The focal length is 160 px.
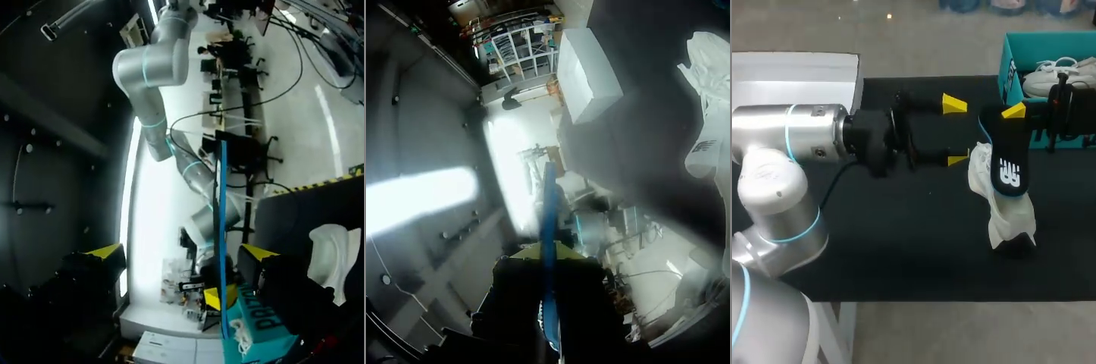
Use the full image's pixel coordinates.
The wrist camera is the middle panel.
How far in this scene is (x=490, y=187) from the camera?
454.5cm

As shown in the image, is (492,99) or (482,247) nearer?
(482,247)

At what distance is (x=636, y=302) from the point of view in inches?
96.13

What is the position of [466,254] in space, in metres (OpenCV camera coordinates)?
(-1.618, 1.423, 2.639)

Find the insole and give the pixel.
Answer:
(549,228)

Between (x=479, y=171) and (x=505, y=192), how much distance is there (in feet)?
3.307

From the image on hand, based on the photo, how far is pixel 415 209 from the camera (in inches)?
66.64

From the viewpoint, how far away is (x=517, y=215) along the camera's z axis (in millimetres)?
4578

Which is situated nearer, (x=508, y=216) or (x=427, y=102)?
(x=427, y=102)

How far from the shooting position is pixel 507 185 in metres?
4.553

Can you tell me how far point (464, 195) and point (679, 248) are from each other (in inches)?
151.97

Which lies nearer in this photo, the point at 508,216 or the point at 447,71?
the point at 447,71

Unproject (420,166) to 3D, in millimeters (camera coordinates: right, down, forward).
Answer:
(-2232, -281, 2153)

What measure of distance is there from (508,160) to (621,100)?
4.363 meters

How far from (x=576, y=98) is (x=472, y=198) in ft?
12.100

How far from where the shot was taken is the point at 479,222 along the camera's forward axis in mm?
3610

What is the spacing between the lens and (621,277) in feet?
10.657

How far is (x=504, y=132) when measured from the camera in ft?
14.758
